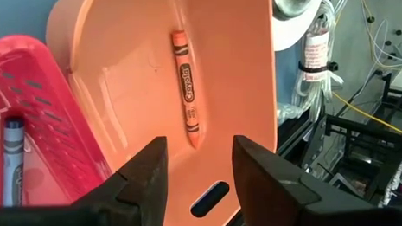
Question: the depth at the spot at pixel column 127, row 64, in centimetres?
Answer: 16.0 cm

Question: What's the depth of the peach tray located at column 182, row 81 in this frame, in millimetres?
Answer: 191 mm

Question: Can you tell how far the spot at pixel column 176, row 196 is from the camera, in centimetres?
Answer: 19.4 cm

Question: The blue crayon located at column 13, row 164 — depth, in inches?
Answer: 4.8 in

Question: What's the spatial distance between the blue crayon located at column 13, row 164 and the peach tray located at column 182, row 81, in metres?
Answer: 0.111 m

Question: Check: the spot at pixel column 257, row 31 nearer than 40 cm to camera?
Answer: Yep

